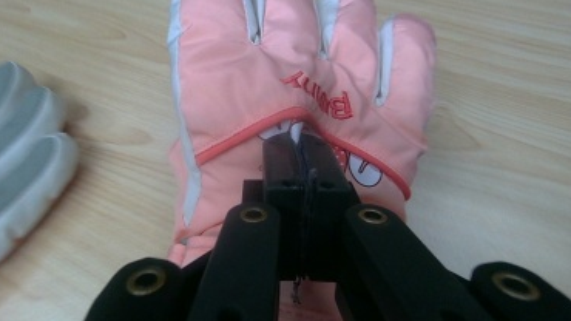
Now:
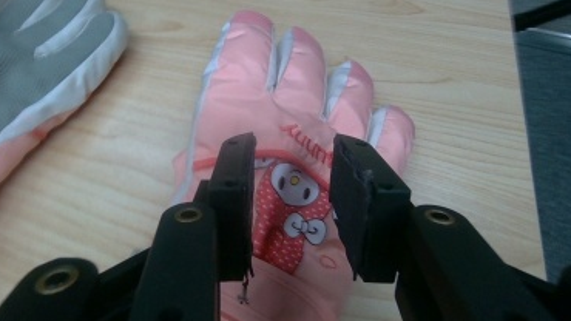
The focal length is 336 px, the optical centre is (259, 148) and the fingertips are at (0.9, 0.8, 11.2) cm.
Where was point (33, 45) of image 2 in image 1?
out of view
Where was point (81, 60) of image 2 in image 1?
[2, 209]
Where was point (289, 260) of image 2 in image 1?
out of view
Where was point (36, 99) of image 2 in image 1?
out of view
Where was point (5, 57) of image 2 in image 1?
out of view
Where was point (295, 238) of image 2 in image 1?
out of view
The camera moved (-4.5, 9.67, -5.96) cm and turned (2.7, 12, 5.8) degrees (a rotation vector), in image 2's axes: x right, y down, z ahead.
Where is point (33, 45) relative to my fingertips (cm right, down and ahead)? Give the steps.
Same point in image 1: out of view, so can't triangulate
Depth ≈ 18.6 cm
Right of the camera ≈ -12.7 cm
Down from the camera ≈ -5.8 cm
Offset = (right, down, depth) − fingertips = (-12.7, -5.8, 18.6) − (0.9, 0.8, 11.2) = (-13.6, -6.6, 7.4) cm
Between the fingers? no
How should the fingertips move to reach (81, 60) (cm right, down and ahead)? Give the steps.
Same point in image 1: (2, 209)
Lens distortion: small
Corrected for the turn = (2, 209) rotated by (-2.7, -12, -5.8) degrees = (-127, 277)
Disparity in y = 277 − 60 = 217 px
Pixels from centre = 277 − 148 = 129 px
Depth = (focal length × move down − pixels from centre × move ahead) ÷ disparity = (336 × 9.67 − 129 × (-5.96)) ÷ 217 = (3249.12 − (-768.84)) ÷ 217 = 4017.96 ÷ 217 = 18.5 cm
Right of the camera = (x − centre x) × depth ÷ focal length = (81 − 259) × 18.5 ÷ 336 = -9.8 cm
Down from the camera = (y − centre y) × depth ÷ focal length = (60 − 148) × 18.5 ÷ 336 = -4.8 cm
Offset = (right, down, depth) − fingertips = (-9.8, -4.8, 18.5) − (0.9, 0.8, 11.2) = (-10.7, -5.6, 7.3) cm
Between the fingers? no
